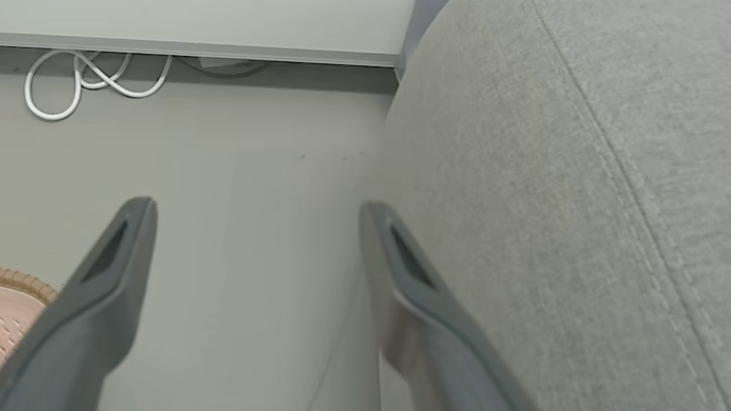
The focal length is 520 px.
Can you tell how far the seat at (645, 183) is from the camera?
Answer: 196 millimetres.
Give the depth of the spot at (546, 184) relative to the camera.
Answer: 220 millimetres.
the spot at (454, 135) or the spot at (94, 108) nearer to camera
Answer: The spot at (454, 135).
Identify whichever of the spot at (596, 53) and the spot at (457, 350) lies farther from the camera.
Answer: The spot at (596, 53).
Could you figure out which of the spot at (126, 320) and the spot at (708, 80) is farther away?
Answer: The spot at (708, 80).
